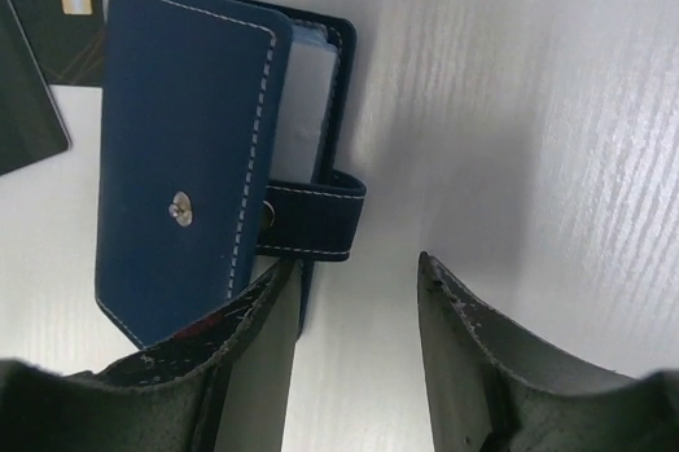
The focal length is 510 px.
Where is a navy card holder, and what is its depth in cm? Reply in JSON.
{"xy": [204, 65], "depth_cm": 11.4}
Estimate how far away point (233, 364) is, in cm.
7.4
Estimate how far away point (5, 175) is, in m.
0.19
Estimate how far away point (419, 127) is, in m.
0.14
